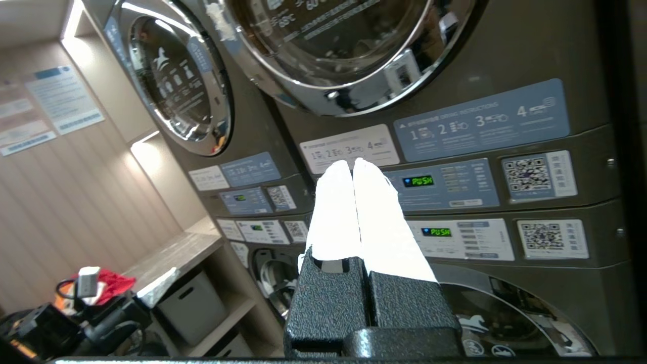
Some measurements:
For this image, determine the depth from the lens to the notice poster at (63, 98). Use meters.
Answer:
1.566 m.
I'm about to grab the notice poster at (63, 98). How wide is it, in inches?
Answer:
Maybe 8.4 in.
